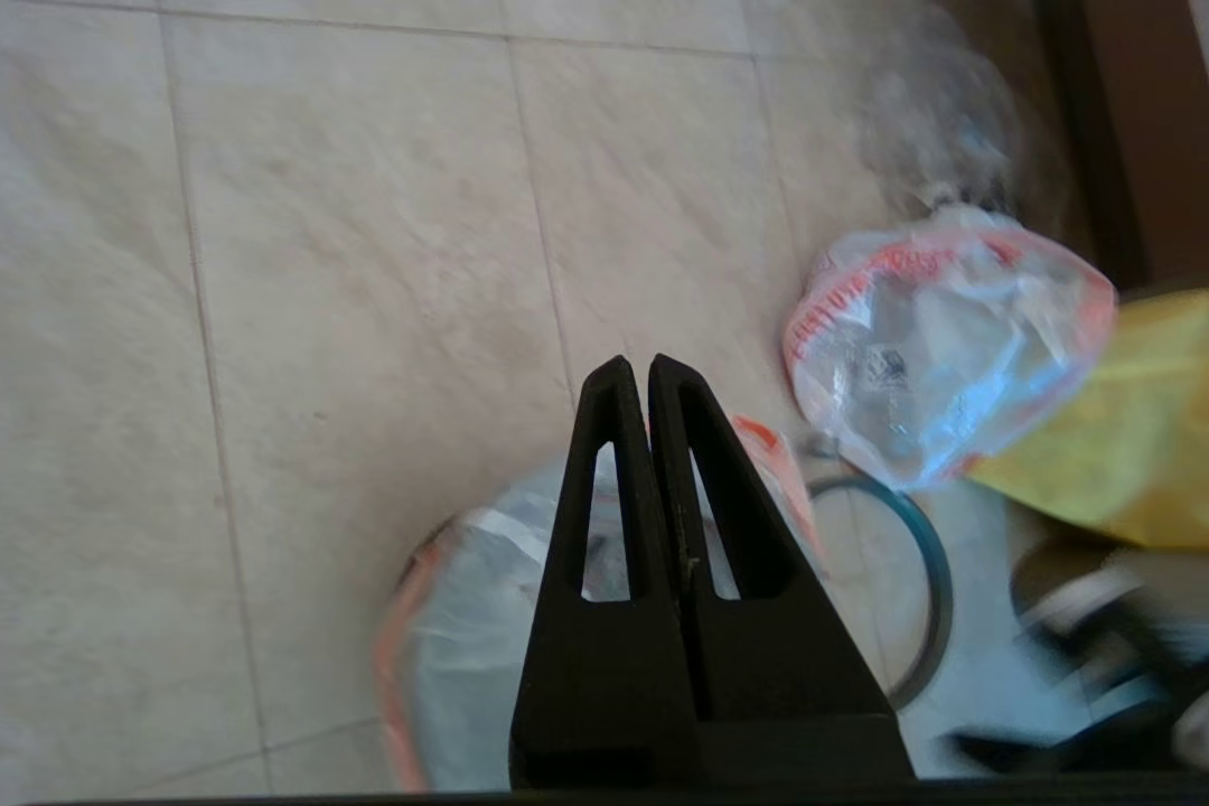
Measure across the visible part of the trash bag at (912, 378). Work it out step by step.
Physical size ~ 27.4 cm
Edge pixels: (856, 465), (1016, 221)
Apparent size = sqrt((1016 - 856)**2 + (465 - 221)**2) = 292 px
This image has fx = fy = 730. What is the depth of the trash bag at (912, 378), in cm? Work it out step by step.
Depth = focal length * physical size / apparent size = 730 * 27.4 / 292 = 68.5 cm
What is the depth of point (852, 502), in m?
0.79
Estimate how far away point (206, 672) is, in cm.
54.5
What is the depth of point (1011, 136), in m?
0.82
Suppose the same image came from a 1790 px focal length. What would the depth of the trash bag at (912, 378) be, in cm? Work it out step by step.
Depth = focal length * physical size / apparent size = 1790 * 27.4 / 292 = 168.0 cm
